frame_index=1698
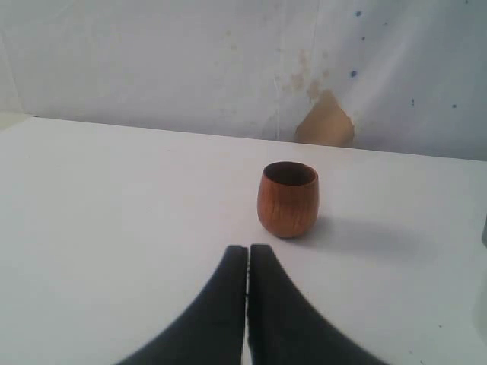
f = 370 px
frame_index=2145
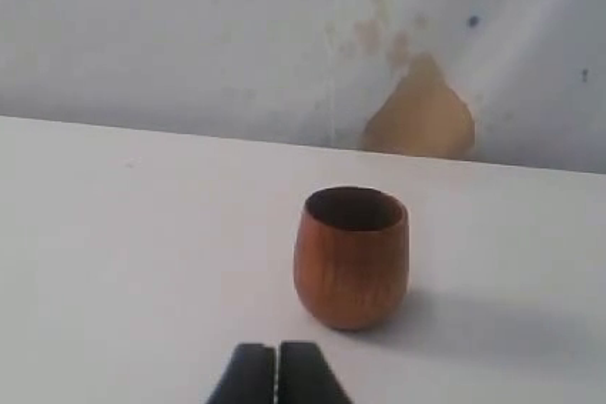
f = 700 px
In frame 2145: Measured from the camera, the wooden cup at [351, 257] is 42.4 centimetres away.
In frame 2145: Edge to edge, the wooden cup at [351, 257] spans 7.2 centimetres.
